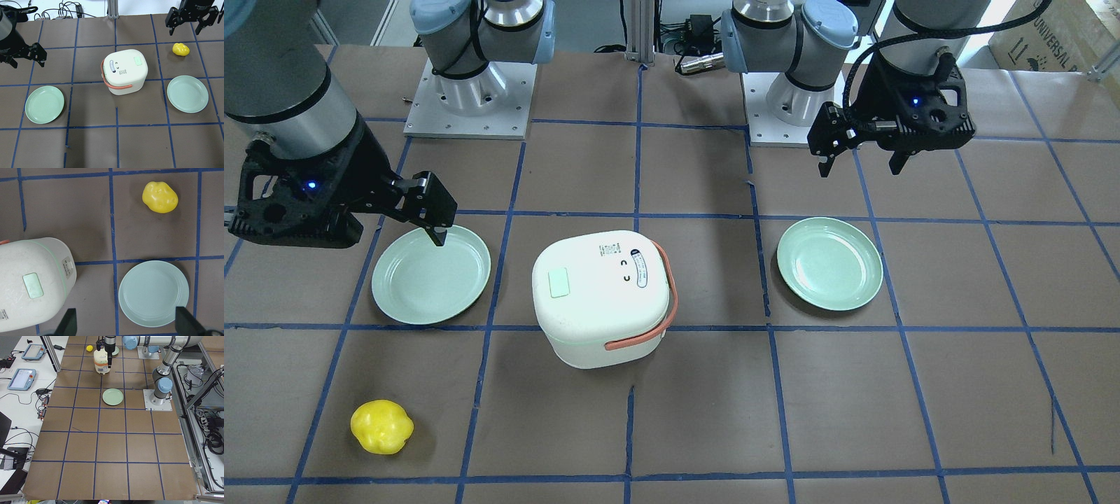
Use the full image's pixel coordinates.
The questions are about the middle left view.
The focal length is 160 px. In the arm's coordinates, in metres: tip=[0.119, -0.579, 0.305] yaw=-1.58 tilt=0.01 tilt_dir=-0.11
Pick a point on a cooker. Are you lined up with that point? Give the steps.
Cooker: pixel (31, 290)
Where the gripper would land: (117, 261)
Error right in the picture ≈ -0.155 m
Error up in the picture ≈ -0.018 m
Picture right, in the arm's axes = (cos(yaw), sin(yaw)) = (cos(-1.58), sin(-1.58)) = (-0.009, -1.000)
Picture up, in the arm's axes = (-sin(yaw), cos(yaw)) = (1.000, -0.009)
Move = error right × picture right + error up × picture up = -0.155 × (-0.009, -1.000) + (-0.018) × (1.000, -0.009) = (-0.017, 0.155) m
Goal = tip + move = (0.119, -0.579) + (-0.017, 0.155) = (0.102, -0.424) m
Length of the move = √((-0.017)² + 0.155²) = 0.156 m
Lined up (within 0.02 m)? 0.156 ≥ 0.02, so no
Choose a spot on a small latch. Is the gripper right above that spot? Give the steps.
Small latch: pixel (70, 265)
Where the gripper would land: (117, 261)
Error right in the picture ≈ -0.114 m
Error up in the picture ≈ 0.006 m (measured in the arm's xy plane; from this camera angle, the point appears below the landing spot)
Picture right, in the arm's axes = (cos(yaw), sin(yaw)) = (cos(-1.58), sin(-1.58)) = (-0.009, -1.000)
Picture up, in the arm's axes = (-sin(yaw), cos(yaw)) = (1.000, -0.009)
Move = error right × picture right + error up × picture up = -0.114 × (-0.009, -1.000) + 0.006 × (1.000, -0.009) = (0.007, 0.114) m
Goal = tip + move = (0.119, -0.579) + (0.007, 0.114) = (0.126, -0.465) m
Length of the move = √(0.007² + 0.114²) = 0.114 m
Lined up (within 0.02 m)? 0.114 ≥ 0.02, so no
